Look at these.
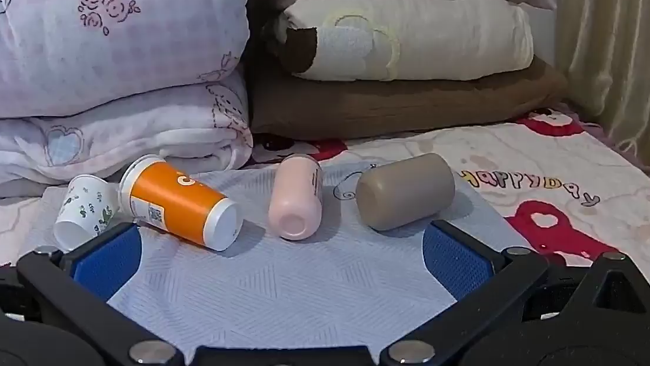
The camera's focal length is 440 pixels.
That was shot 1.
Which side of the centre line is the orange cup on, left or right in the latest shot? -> left
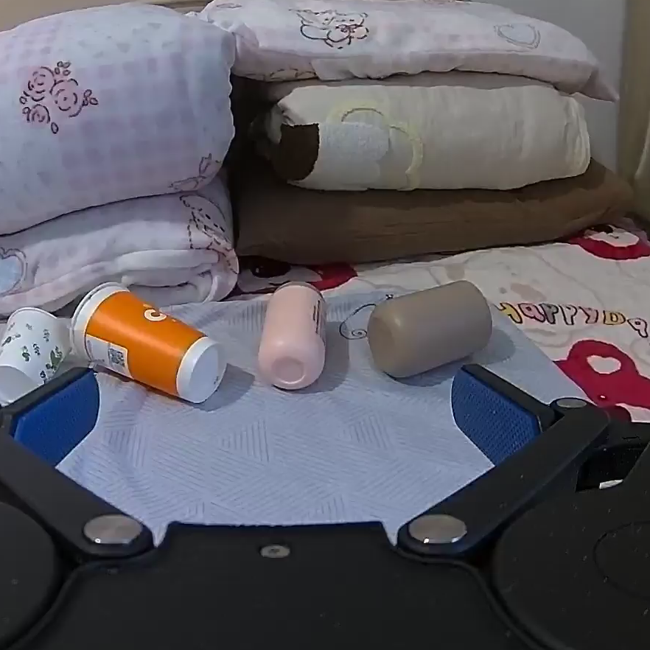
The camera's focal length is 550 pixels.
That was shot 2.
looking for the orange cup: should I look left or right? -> left
